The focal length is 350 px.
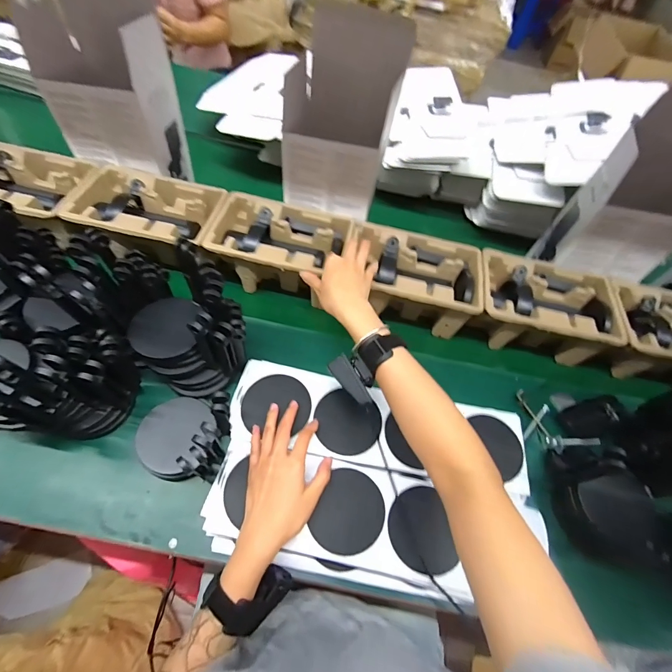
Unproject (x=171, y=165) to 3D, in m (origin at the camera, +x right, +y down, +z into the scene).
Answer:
(-0.305, -0.317, 0.651)

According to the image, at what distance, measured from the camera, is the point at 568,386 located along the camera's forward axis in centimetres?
59.7

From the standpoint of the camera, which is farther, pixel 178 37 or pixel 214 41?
pixel 214 41

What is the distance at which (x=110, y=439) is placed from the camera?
49.0cm

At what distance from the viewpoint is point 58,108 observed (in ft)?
1.820

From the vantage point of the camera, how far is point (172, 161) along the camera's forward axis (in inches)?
25.67

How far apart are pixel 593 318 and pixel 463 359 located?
21.0cm

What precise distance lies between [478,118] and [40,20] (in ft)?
2.859

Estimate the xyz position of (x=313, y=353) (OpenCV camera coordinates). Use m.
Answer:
(-0.043, 0.033, 0.656)

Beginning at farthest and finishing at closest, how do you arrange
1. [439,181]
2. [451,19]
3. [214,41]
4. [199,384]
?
[451,19]
[214,41]
[439,181]
[199,384]

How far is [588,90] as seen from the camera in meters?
0.863

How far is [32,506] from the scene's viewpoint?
430mm

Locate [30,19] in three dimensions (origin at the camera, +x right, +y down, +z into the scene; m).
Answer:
(-0.434, -0.449, 0.498)

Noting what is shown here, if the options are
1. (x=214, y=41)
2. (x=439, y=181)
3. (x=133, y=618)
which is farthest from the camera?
(x=214, y=41)

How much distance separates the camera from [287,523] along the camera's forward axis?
377 mm

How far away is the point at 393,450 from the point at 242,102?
812 mm

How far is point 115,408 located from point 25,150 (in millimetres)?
507

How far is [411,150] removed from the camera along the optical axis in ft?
2.567

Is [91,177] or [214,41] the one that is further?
[214,41]

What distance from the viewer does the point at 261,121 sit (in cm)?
77.5

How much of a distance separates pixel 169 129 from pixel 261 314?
358 millimetres

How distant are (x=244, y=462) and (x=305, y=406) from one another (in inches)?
4.18

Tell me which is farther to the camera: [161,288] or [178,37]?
[178,37]
